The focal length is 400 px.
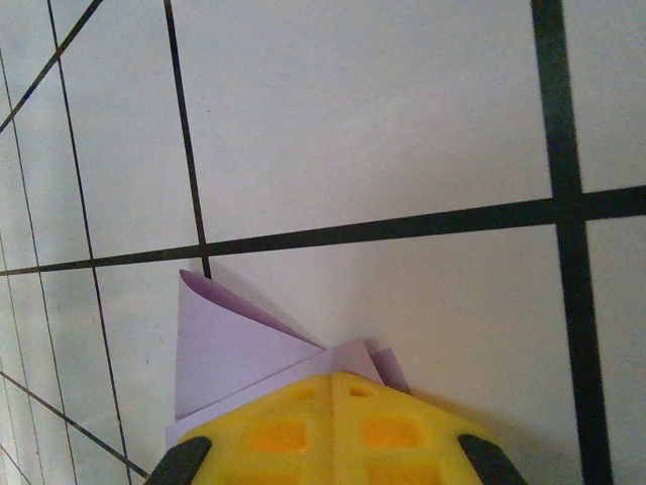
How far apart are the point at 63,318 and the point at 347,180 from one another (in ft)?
0.75

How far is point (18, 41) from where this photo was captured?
22.2 centimetres

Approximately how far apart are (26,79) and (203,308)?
203 mm

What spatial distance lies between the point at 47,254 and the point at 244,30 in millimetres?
212

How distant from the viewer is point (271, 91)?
97 mm

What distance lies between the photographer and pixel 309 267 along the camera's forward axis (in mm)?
96

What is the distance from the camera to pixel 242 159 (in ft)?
0.35

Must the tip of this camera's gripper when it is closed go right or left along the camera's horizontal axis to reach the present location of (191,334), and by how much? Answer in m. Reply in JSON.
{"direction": "left", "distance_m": 0.043}

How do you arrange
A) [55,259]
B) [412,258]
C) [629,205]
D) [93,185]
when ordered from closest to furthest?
[629,205]
[412,258]
[93,185]
[55,259]

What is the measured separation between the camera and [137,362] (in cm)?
17.1

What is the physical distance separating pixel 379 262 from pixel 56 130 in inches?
7.91

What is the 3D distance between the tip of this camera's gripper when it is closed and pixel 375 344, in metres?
0.02

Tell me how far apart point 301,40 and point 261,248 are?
0.05 metres

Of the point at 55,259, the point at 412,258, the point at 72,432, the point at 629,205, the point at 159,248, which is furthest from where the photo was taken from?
the point at 72,432

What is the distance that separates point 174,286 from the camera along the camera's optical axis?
0.462 ft

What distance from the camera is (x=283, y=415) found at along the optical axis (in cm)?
7.1

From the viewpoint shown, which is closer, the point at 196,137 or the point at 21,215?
the point at 196,137

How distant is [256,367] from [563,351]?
7.4 centimetres

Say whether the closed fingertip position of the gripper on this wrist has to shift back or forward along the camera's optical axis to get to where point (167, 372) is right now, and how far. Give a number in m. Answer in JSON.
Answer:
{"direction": "forward", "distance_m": 0.061}

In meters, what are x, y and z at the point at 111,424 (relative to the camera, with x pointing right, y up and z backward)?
(-0.109, -0.092, -0.204)

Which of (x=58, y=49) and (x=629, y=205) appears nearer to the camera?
(x=629, y=205)

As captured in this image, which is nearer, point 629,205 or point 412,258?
point 629,205

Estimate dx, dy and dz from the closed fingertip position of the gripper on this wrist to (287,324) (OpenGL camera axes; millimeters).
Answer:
(-11, 14, -11)

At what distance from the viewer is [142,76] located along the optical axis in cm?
13.7

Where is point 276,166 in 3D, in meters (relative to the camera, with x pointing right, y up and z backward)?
(-0.012, 0.020, -0.099)

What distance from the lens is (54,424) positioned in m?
0.28

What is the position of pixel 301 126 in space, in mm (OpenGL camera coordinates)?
(-5, 28, -92)
